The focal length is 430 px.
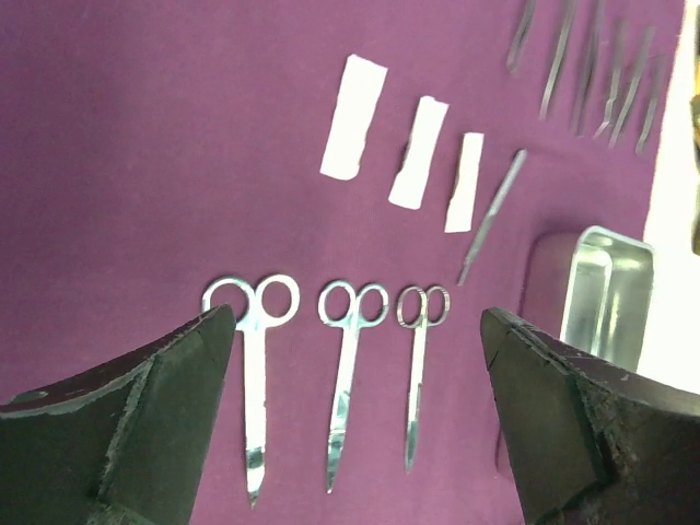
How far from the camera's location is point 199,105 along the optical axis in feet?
0.675

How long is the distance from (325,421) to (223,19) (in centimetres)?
23.1

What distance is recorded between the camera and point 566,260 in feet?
1.114

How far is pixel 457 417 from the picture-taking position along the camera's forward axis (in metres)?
0.338

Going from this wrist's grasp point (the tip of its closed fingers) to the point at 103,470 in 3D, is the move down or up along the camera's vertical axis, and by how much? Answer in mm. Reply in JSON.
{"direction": "down", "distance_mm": 18}

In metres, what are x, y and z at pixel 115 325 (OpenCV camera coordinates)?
(-0.111, 0.029, 0.196)

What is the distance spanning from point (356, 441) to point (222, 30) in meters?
0.253

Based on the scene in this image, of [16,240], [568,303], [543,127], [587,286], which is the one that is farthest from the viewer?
[587,286]

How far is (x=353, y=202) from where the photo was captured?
26.2 cm

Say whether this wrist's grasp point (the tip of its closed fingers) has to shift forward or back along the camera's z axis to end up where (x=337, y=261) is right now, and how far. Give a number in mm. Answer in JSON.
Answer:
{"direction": "forward", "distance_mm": 111}

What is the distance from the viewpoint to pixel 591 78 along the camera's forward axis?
1.289 ft

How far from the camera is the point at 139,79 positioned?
190mm

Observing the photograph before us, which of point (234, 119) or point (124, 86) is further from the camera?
point (234, 119)

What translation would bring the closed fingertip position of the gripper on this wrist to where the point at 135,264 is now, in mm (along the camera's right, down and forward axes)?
(-104, -19, 48)

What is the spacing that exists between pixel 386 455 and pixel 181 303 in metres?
0.181

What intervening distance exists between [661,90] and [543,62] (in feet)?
0.752

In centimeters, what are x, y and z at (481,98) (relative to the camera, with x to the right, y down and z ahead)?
(9.3, -12.1, 31.5)

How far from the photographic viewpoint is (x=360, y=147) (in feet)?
0.847

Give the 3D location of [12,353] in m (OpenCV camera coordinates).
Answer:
(-0.142, 0.038, 0.175)

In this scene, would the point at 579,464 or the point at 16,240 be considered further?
the point at 16,240

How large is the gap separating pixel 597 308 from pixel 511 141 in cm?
22.2

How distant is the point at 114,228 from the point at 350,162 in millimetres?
132

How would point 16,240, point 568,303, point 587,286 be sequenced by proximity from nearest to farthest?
point 16,240 → point 568,303 → point 587,286

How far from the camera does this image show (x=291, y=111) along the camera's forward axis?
23.2cm

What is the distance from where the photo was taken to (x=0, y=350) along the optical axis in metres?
0.173

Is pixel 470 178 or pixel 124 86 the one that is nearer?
pixel 124 86

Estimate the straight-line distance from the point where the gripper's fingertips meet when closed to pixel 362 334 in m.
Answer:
0.130
